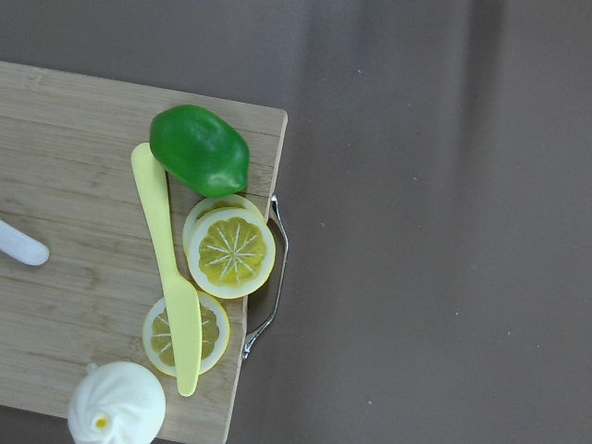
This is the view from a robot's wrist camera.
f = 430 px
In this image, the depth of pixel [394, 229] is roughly 31.4 cm.
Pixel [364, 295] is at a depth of 30.9 cm.
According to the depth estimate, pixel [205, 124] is 26.3 cm from the camera.
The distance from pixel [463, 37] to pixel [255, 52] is 15.9 cm.
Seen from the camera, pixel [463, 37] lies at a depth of 32.6 cm.
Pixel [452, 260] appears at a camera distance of 31.1 cm.
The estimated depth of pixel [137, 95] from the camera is 31.1 cm.
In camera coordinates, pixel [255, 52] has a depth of 32.8 cm.
